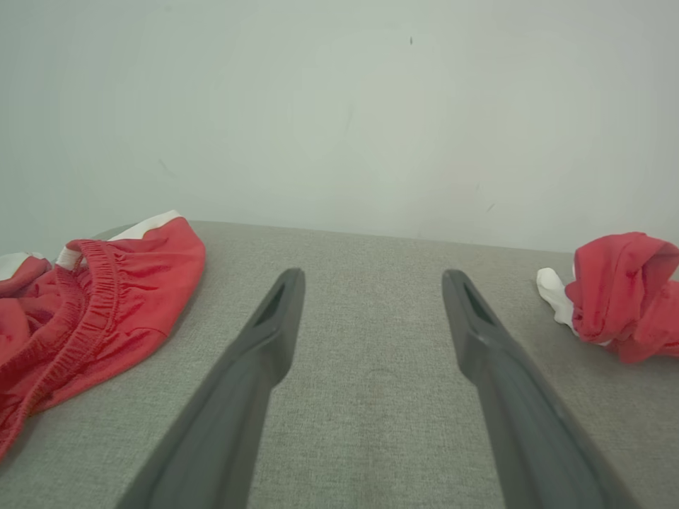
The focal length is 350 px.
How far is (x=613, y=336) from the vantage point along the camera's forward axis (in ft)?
0.682

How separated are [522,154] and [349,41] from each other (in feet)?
1.101

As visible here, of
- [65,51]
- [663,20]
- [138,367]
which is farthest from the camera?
[65,51]

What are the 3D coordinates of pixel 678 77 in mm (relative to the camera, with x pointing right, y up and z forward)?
(538, 282, 487)

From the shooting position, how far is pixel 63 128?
0.594m

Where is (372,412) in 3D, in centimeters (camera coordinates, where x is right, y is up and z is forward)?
(2.1, -9.9, 21.8)

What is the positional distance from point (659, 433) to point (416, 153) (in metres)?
0.471

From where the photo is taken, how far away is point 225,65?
0.530 meters

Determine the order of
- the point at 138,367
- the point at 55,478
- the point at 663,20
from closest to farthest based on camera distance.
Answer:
1. the point at 55,478
2. the point at 138,367
3. the point at 663,20

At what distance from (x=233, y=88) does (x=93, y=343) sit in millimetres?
448

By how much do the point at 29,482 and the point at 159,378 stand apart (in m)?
0.079

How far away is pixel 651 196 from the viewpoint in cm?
57.7

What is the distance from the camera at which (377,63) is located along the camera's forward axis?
1.686 feet

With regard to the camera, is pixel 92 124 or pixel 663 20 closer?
pixel 663 20

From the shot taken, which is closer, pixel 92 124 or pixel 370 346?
pixel 370 346

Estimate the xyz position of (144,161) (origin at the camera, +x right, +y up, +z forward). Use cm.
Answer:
(-33.9, 16.2, 61.1)

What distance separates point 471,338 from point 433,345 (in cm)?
19.7

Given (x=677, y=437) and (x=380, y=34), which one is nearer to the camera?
(x=677, y=437)

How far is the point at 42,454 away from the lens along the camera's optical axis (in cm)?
19.4

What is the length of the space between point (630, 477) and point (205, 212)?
2.148 feet

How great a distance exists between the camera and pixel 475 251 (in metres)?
0.426

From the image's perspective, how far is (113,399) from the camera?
223 millimetres

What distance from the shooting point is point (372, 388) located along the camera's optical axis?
232mm
